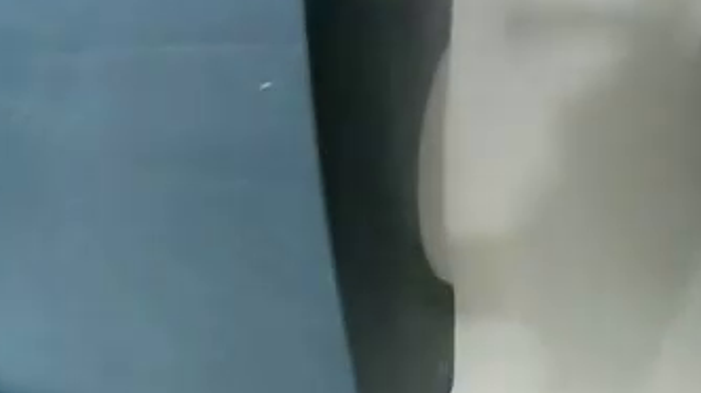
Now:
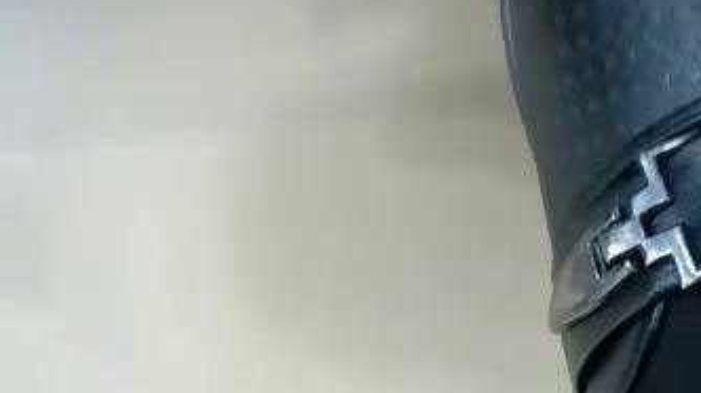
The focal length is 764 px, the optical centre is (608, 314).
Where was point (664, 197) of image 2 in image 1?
moved
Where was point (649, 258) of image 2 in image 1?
moved
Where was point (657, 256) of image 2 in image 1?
moved
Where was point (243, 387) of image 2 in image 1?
out of view
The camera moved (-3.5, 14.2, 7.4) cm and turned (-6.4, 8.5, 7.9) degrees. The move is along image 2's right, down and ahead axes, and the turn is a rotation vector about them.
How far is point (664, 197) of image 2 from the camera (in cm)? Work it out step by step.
In image 1: it moved, so can't triangulate
Depth by eye ≈ 11.0 cm
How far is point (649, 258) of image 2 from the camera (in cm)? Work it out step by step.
In image 1: it moved, so can't triangulate
Depth by eye ≈ 11.0 cm
